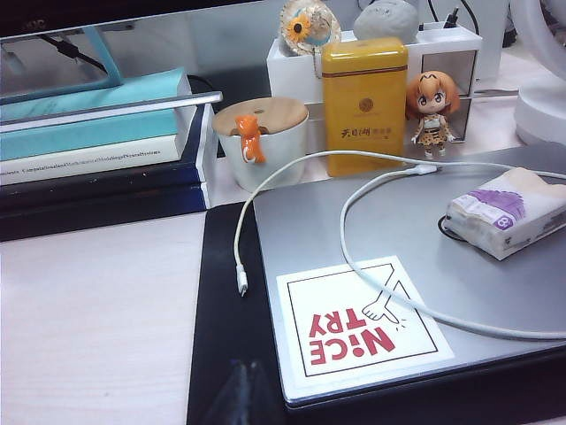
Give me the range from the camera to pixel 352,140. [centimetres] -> roughly 42.5 cm
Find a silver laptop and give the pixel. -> 442,292
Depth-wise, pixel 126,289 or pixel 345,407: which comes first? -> pixel 345,407
